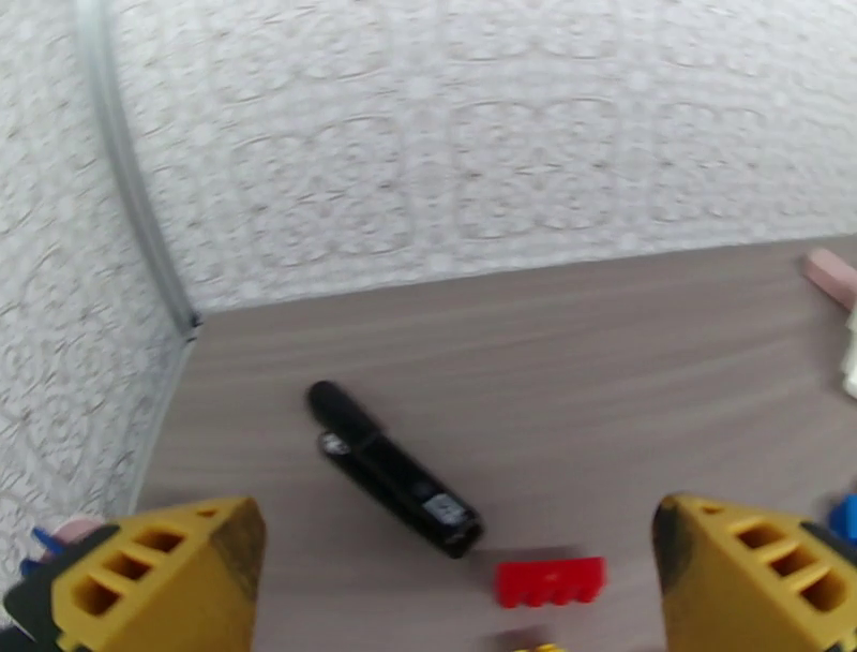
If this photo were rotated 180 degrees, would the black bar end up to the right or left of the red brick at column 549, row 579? Right
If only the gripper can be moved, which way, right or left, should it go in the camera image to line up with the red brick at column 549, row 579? Right
